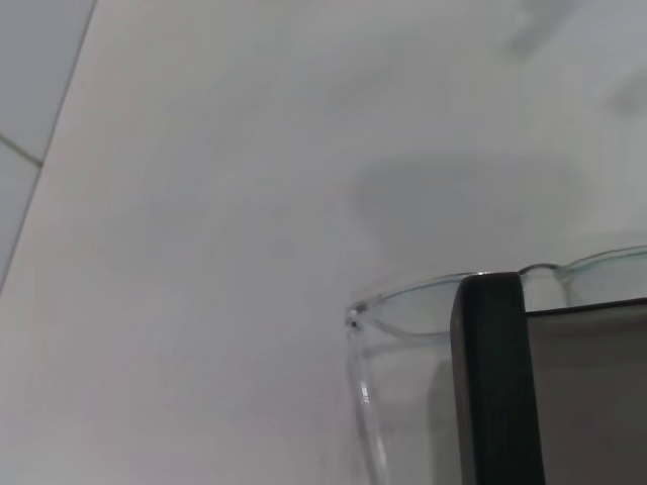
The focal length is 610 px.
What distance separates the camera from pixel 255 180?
345 mm

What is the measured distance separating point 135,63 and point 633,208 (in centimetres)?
32.7

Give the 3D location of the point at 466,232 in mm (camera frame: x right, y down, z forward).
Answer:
(68, -6, 282)

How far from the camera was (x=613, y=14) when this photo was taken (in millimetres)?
298

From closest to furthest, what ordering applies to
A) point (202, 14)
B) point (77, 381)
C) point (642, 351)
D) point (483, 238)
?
point (642, 351) → point (483, 238) → point (77, 381) → point (202, 14)

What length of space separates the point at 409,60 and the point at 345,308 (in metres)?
0.143

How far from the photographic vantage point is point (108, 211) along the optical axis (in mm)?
379

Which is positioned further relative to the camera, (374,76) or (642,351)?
(374,76)

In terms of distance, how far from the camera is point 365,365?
0.906 feet

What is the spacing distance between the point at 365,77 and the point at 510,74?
3.08 inches

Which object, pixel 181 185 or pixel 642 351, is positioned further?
pixel 181 185

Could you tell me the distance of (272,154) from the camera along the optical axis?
0.348 meters

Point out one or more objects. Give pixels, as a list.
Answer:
- case (492, 384)
- clear glasses (404, 301)

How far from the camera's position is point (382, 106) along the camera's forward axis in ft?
1.086

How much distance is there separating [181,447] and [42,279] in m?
0.150

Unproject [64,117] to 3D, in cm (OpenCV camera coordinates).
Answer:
(-17.6, -8.9, 43.2)

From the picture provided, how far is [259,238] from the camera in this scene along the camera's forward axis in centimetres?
32.8

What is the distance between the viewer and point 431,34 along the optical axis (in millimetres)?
337
